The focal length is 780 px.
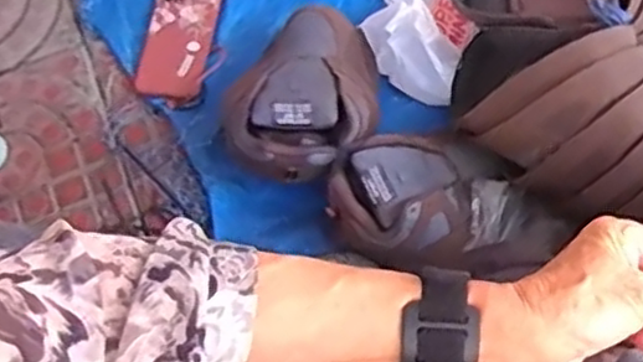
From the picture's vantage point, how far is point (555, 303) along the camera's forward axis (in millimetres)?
343

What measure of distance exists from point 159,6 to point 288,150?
32.5 centimetres

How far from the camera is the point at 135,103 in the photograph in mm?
986

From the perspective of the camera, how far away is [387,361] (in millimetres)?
355

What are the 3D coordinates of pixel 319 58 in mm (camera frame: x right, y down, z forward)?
(-1, -136, 880)

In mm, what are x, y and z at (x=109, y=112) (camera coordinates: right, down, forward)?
(-258, -84, 998)

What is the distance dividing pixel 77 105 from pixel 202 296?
0.729 metres

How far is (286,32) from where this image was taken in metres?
0.943

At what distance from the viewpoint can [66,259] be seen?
32.8 cm

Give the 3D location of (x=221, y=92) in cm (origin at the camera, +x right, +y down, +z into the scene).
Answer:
(-11.9, -10.7, 97.1)

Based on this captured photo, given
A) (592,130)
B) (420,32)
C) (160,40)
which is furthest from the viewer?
(160,40)

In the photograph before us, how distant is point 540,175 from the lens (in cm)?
75.7

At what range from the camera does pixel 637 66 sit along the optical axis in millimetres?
721

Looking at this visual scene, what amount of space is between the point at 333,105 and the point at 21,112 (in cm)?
42.7

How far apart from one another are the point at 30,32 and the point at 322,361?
0.859 m

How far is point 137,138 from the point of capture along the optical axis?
986mm

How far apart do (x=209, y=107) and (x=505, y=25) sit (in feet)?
1.192

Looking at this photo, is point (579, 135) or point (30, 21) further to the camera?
point (30, 21)

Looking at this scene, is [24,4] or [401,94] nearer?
[401,94]

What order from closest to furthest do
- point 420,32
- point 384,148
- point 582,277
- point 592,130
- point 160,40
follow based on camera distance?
point 582,277 → point 592,130 → point 384,148 → point 420,32 → point 160,40

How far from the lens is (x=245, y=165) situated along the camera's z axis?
92.9cm

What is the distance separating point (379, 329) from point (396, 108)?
2.094 ft

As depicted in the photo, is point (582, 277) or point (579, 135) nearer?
point (582, 277)
